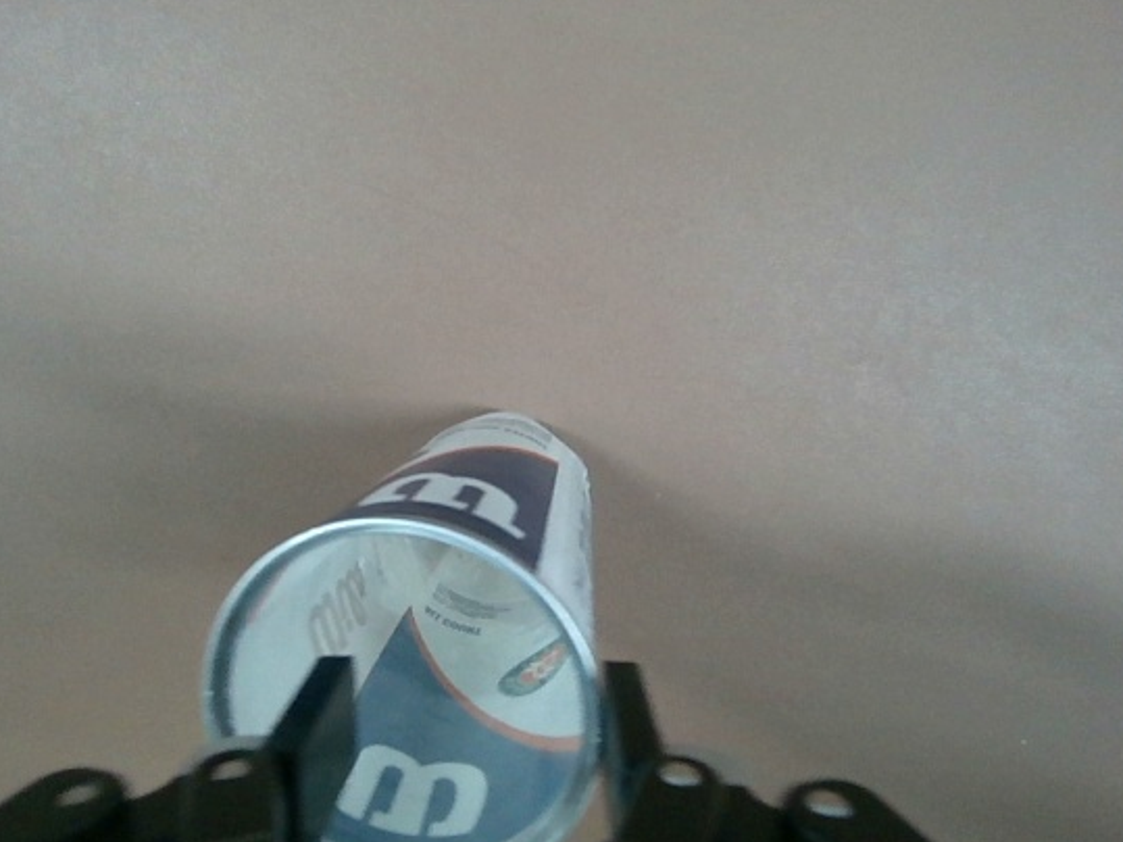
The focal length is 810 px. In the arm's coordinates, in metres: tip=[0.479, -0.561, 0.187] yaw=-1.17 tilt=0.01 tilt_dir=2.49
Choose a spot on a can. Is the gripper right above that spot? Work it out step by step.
Can: pixel (448, 580)
Spot straight below the gripper: (484, 684)
Gap right in the image ≈ -0.012 m
Gap up in the image ≈ 0.012 m
Image right, in the arm's axes = (cos(yaw), sin(yaw)) = (cos(-1.17), sin(-1.17)) = (0.390, -0.921)
Image up, in the arm's axes = (-sin(yaw), cos(yaw)) = (0.921, 0.390)
Move = gap right * image right + gap up * image up = -0.012 * (0.390, -0.921) + 0.012 * (0.921, 0.390) = (0.006, 0.016) m
Goal = tip + move = (0.479, -0.561) + (0.006, 0.016) = (0.485, -0.545) m
Distance to move = sqrt(0.006^2 + 0.016^2) = 0.017 m
Lined up (within 0.02 m)? 0.017 < 0.02, so yes
